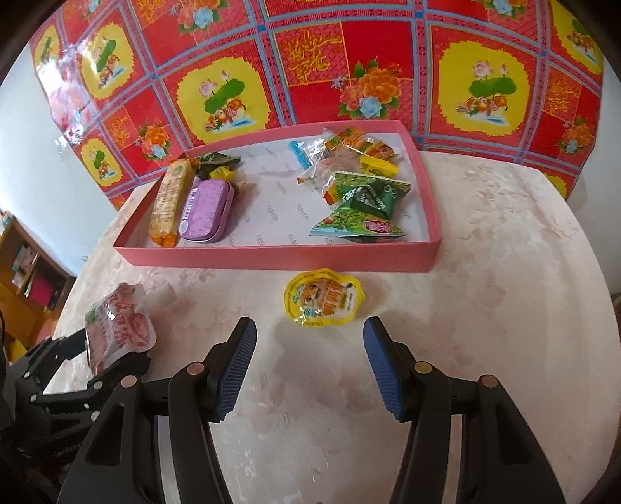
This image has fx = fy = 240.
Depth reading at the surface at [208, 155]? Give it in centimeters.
Around 23.8cm.

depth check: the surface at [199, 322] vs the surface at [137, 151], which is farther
The surface at [137, 151].

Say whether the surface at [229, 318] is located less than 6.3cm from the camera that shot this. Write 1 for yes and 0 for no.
0

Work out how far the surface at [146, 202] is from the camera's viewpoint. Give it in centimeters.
Around 22.1cm.

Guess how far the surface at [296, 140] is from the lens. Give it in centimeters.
Around 24.7cm.

